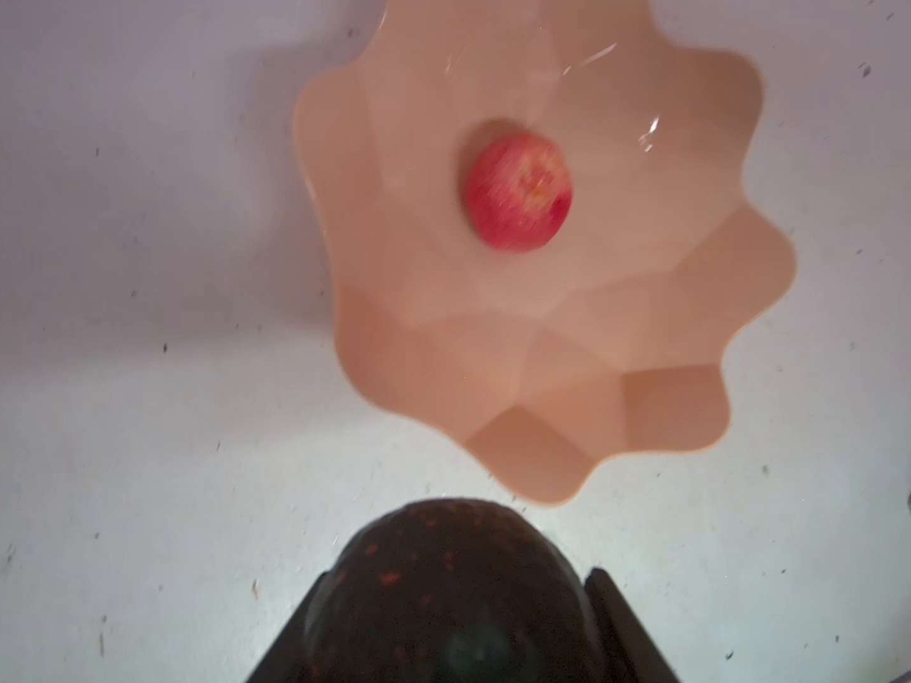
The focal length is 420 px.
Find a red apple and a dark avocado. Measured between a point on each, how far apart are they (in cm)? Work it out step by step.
Red apple: at (519, 192), depth ≈ 20.5 cm
Dark avocado: at (450, 630), depth ≈ 6.5 cm
Difference across the image ≈ 11.9 cm
Depth difference = 20.5 - 6.5 = 14.0 cm
Distance = sqrt(difference across the image^2 + depth difference^2) = sqrt(11.9^2 + 14.0^2) = 18.4 cm
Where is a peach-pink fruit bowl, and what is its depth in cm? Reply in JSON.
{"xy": [561, 355], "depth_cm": 24.7}
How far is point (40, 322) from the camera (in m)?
0.195
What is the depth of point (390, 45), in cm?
18.9
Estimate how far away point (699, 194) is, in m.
0.246
